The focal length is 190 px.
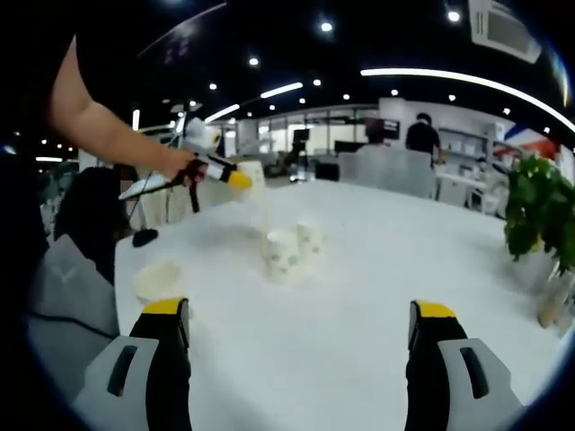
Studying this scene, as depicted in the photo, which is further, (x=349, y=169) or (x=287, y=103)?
(x=287, y=103)

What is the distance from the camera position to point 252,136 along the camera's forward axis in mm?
5381

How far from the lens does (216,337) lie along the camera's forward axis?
0.206 meters

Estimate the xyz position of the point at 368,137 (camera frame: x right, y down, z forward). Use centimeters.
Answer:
(110.5, -123.9, 259.8)

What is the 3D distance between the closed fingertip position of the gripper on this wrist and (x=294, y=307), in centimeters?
16.2

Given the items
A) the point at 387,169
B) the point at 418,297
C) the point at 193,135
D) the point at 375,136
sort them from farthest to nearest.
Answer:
the point at 375,136 → the point at 387,169 → the point at 193,135 → the point at 418,297

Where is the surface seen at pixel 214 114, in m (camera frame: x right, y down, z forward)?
(-2.589, -3.258, 4.921)

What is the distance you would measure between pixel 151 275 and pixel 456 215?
3.293 ft

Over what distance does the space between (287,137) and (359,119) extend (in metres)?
2.239

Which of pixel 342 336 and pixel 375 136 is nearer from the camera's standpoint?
pixel 342 336

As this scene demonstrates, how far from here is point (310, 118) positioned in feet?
17.476

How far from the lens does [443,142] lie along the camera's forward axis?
3.272 metres

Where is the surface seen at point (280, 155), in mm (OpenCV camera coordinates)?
(-496, -1923, 5623)

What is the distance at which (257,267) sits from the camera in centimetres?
36.8

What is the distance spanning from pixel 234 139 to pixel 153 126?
2888 millimetres

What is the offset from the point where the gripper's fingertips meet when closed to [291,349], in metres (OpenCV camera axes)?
(-0.018, 0.108, 0.068)

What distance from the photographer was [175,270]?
19.9cm

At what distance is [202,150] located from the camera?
1.144ft

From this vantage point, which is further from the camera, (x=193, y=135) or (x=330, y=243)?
(x=330, y=243)

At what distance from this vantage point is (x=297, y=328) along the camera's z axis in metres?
0.230

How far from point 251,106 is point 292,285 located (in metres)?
6.146

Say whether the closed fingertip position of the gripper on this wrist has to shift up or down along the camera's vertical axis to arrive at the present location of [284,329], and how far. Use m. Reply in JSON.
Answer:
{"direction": "down", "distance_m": 0.096}

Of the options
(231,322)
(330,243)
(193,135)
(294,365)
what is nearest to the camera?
(294,365)

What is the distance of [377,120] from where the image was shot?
98.24 inches

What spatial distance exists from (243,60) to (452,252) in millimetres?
3983

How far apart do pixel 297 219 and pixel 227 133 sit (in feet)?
18.860

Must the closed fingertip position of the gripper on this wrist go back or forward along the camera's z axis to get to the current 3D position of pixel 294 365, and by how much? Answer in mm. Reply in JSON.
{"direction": "forward", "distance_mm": 46}
